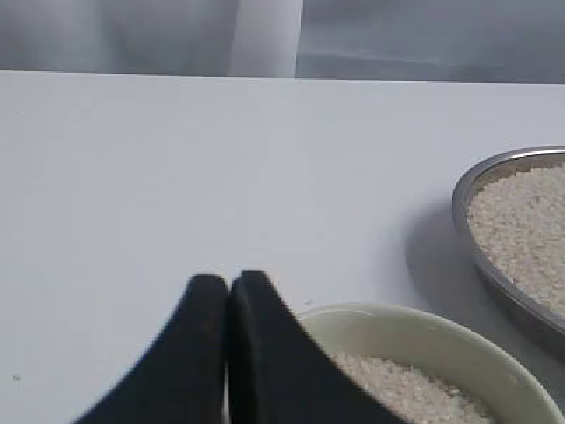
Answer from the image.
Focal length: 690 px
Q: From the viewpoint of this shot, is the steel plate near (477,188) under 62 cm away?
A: yep
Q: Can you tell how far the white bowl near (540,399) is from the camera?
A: I'd say 29.5 cm.
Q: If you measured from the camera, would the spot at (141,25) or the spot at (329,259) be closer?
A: Should be the spot at (329,259).
